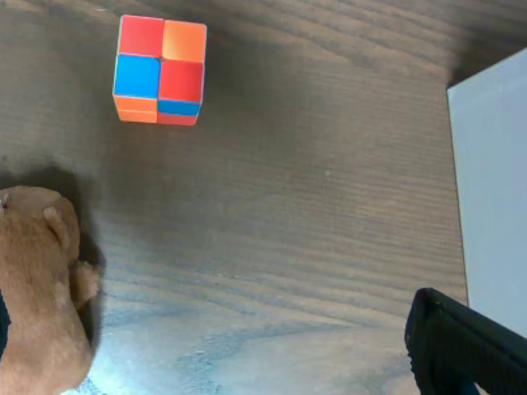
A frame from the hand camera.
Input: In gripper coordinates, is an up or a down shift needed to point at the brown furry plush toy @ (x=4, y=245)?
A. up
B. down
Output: B. down
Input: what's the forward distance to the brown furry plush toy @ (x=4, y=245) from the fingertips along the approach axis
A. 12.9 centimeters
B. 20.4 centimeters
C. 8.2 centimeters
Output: C. 8.2 centimeters
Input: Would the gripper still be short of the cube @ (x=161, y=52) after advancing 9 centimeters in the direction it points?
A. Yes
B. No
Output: A. Yes
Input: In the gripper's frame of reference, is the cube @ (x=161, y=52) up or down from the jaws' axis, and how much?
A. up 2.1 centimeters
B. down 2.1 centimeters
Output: A. up 2.1 centimeters
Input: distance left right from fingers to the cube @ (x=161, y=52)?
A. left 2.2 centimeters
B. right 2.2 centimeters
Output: A. left 2.2 centimeters
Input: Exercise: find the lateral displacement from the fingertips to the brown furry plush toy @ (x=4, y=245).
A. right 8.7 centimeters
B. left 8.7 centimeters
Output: B. left 8.7 centimeters
